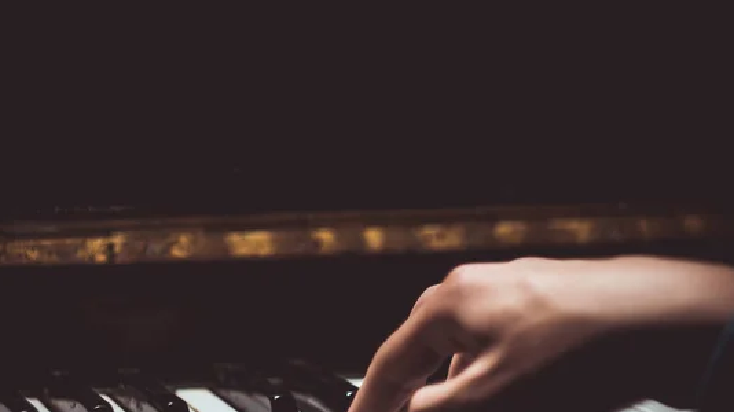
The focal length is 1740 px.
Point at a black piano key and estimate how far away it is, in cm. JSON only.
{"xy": [314, 383], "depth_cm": 69.4}
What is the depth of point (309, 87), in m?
0.767
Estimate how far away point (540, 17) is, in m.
0.800
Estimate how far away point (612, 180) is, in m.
0.787
